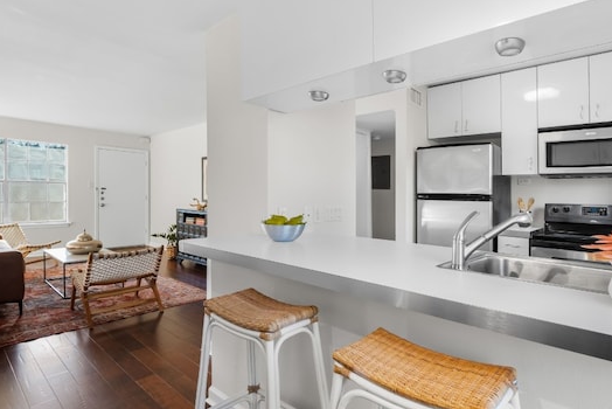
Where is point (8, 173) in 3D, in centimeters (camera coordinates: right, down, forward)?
(-474, -50, 589)

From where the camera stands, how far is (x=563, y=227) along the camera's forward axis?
10.6 ft

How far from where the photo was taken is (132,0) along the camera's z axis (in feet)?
6.90

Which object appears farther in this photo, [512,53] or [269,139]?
[269,139]

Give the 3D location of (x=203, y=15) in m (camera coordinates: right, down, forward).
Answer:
(-0.65, -1.20, 2.28)

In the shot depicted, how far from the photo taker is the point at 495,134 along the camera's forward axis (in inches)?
138

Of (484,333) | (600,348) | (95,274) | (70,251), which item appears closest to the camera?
(600,348)

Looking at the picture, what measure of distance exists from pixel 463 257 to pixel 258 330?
707mm

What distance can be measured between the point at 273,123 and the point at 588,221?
2.89 m

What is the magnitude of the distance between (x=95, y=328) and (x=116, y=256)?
61 cm

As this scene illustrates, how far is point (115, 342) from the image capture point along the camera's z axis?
9.49ft

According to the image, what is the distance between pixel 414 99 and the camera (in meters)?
3.69

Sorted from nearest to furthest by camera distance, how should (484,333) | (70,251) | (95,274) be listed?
(484,333), (95,274), (70,251)

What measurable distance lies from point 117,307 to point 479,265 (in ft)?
10.1

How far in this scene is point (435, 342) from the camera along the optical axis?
1129mm

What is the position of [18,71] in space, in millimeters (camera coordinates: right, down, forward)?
(-2750, -1271, 3488)

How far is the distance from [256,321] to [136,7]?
6.70ft

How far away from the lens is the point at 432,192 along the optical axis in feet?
11.7

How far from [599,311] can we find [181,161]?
6.63m

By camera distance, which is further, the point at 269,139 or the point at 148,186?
the point at 148,186

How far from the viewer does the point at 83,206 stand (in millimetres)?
6599

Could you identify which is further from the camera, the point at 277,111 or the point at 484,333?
the point at 277,111

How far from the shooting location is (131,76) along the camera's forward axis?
3575 mm
